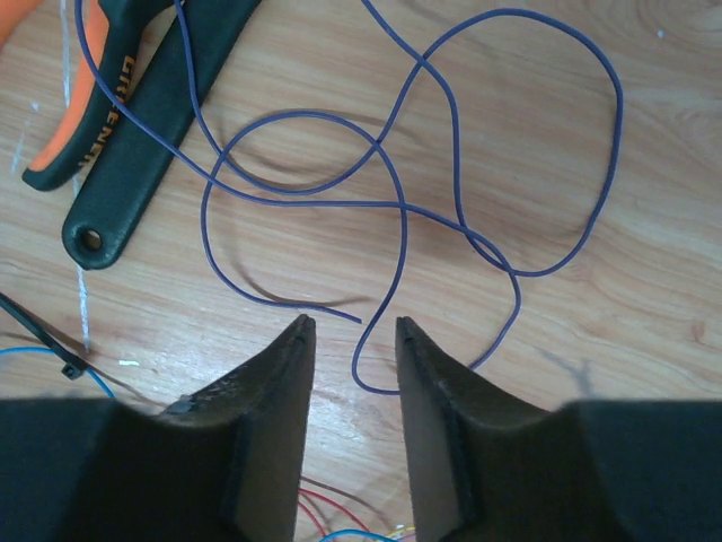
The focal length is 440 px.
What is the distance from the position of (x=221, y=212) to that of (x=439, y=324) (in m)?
0.097

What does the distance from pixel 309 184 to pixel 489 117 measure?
0.068 m

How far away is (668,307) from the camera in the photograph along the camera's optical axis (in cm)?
16.8

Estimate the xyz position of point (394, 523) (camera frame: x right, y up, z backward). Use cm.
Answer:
(1.8, -12.5, -21.4)

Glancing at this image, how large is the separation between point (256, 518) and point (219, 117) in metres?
0.134

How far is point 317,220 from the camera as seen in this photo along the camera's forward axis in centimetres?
16.9

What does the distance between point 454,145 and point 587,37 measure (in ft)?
0.175

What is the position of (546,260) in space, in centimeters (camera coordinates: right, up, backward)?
(7.2, 0.3, -16.6)

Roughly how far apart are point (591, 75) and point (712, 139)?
4.8 cm

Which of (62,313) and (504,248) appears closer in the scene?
(504,248)

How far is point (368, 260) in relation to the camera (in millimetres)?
172

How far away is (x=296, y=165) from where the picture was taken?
0.162m

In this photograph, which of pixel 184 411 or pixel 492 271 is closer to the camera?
pixel 184 411

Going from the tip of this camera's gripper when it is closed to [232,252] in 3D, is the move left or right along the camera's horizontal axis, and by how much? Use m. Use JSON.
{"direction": "left", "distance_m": 0.044}

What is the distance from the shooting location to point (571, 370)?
18.0cm

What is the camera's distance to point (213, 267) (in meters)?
0.176

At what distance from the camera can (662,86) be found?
5.69 inches

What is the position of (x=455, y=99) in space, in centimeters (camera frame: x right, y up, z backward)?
(3.4, 5.8, -15.1)

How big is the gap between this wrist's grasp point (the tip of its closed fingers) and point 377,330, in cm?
3.6

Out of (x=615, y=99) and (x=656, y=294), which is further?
(x=656, y=294)

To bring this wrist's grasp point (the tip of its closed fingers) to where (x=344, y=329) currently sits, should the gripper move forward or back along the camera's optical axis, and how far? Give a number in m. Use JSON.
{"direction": "forward", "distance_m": 0.033}

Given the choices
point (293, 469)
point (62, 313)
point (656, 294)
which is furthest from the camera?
point (62, 313)

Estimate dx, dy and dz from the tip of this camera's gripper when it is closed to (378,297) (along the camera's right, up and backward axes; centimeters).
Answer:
(1.5, 0.8, -2.8)

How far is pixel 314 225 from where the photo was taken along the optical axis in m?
0.169

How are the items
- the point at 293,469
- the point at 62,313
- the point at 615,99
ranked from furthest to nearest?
the point at 62,313 > the point at 615,99 > the point at 293,469

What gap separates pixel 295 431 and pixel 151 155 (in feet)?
0.371

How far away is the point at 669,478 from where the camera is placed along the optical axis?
0.030m
